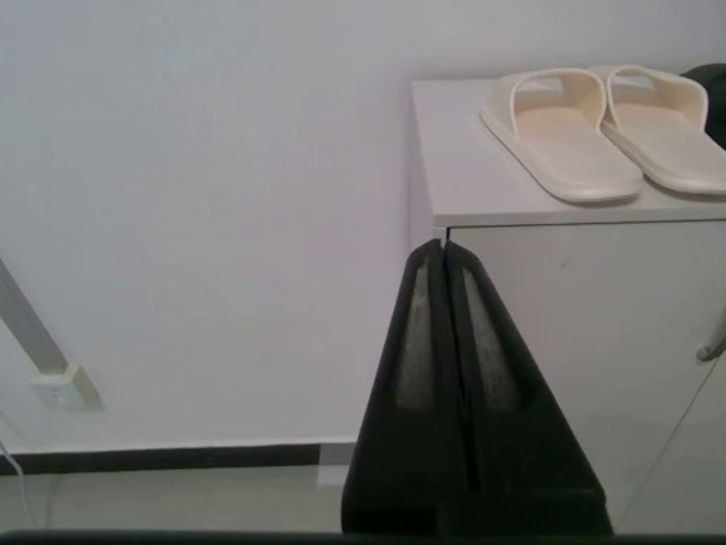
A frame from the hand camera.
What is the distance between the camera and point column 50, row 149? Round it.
53 centimeters
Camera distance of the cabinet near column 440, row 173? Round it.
32 centimeters
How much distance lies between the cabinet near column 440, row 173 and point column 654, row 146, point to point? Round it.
14 centimeters
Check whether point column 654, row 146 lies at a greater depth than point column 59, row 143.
no
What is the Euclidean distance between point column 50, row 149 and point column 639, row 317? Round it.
58 centimeters
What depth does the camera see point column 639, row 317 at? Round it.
34 centimeters
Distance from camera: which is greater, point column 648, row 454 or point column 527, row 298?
point column 648, row 454
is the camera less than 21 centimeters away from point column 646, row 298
no
